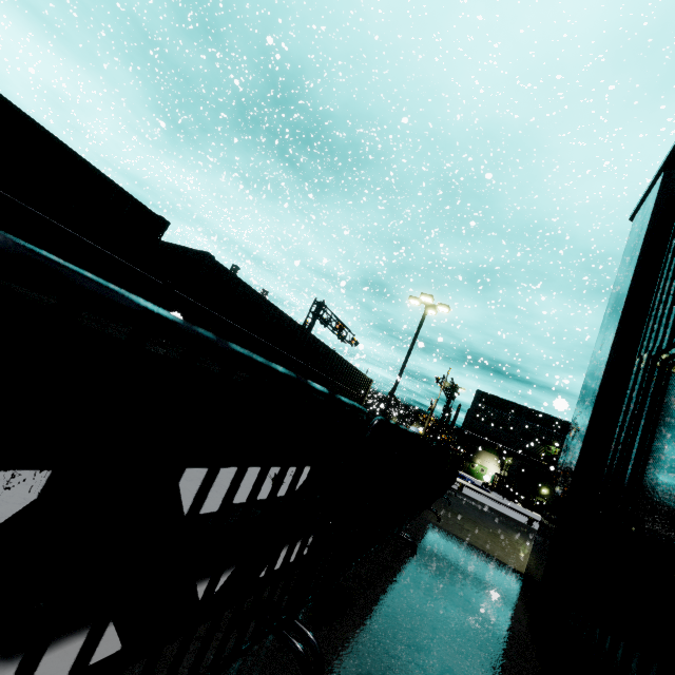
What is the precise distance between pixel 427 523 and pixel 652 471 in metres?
2.54

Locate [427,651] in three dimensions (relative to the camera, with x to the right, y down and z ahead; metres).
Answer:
(0.46, 1.60, 1.72)

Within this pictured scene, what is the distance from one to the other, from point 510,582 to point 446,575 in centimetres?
115

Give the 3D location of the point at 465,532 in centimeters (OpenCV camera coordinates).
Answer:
(185, 280, 486)

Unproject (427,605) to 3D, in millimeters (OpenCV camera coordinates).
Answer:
(584, 1740, 2188)

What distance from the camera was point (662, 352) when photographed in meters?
2.93

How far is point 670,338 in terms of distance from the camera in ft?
9.23

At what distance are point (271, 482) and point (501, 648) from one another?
23.7 feet

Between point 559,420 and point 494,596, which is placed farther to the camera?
point 559,420

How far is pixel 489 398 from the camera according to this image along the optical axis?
205ft

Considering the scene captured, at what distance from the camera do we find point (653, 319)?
11.0 ft

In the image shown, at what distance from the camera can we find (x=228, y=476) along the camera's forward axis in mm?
7637

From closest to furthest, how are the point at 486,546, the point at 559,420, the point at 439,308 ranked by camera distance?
the point at 486,546, the point at 439,308, the point at 559,420

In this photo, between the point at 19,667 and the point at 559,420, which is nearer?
the point at 19,667

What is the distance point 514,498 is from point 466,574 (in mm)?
45800

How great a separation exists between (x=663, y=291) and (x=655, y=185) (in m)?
1.82

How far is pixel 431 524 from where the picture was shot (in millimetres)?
4398

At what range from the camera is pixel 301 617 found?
60.8 inches

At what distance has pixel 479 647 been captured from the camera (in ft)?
6.48

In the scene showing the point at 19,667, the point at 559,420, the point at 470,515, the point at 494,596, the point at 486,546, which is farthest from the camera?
the point at 559,420

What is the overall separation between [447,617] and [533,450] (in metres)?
66.5

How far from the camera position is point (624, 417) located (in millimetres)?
3201
